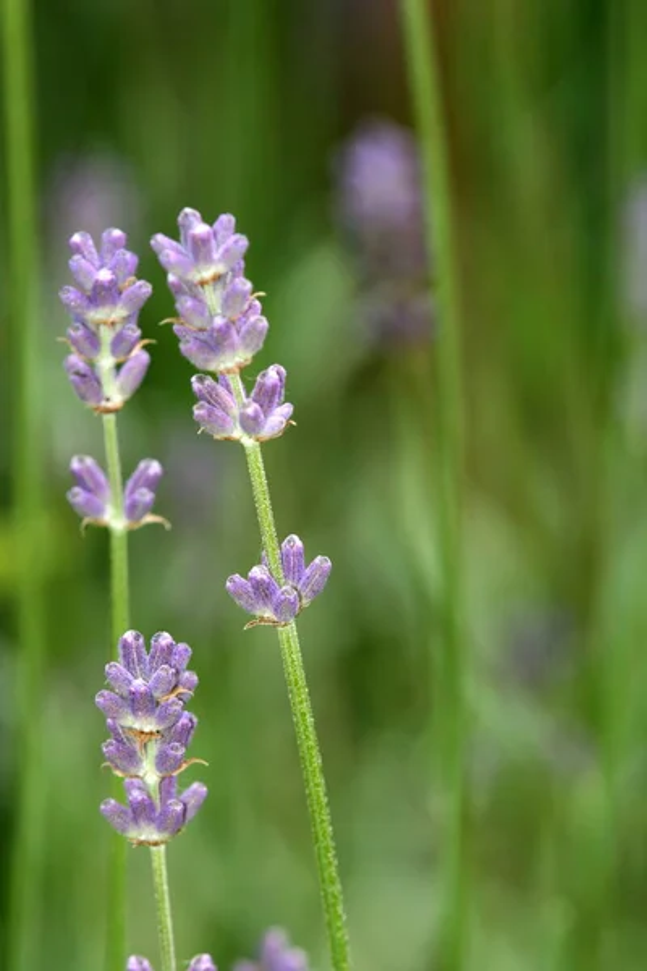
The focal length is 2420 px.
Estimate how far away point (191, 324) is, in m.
0.31
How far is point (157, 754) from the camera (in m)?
0.31
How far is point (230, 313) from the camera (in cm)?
31.2
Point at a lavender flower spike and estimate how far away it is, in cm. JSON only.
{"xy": [151, 738], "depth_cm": 31.1}
